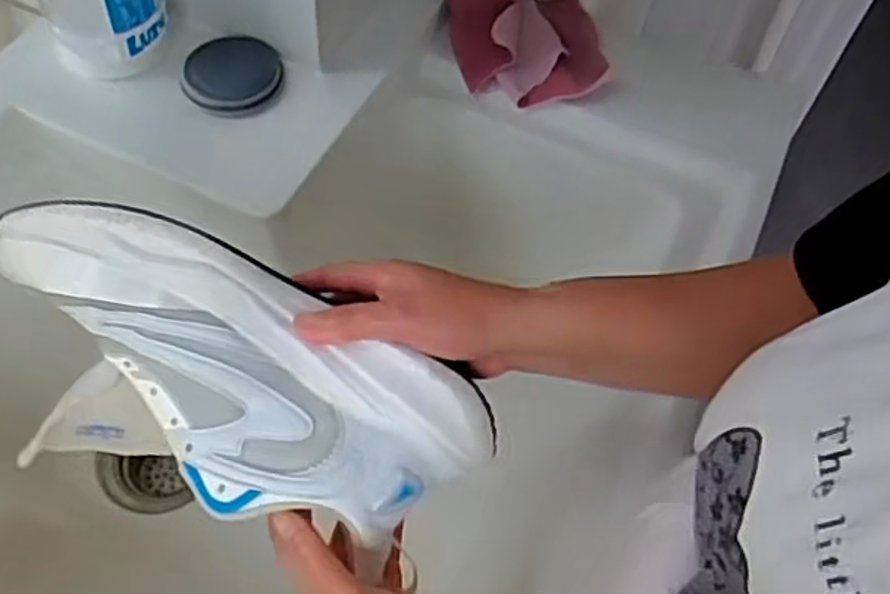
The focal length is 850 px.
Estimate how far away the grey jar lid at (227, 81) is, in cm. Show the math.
Endpoints: (181, 74), (285, 74)
Physical size ~ 8.7 cm
Size in pixels = 285 - 181 = 104 px
Depth = focal length * physical size / size in pixels = 850 * 8.7 / 104 = 71.1 cm
